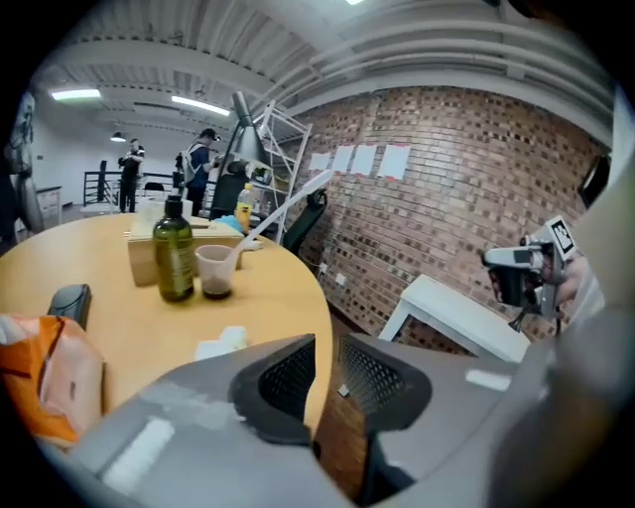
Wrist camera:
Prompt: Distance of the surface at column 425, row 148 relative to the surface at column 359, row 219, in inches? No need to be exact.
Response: They're about 31 in apart.

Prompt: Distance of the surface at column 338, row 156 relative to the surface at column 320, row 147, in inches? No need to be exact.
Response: They're about 14 in apart.

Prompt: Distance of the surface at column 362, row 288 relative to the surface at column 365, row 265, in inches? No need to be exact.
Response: They're about 8 in apart.

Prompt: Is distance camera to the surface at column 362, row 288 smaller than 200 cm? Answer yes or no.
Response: Yes.

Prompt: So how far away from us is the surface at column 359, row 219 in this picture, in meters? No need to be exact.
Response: Maybe 1.27 m.

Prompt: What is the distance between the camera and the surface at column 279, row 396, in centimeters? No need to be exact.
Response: Somewhere near 6 cm.

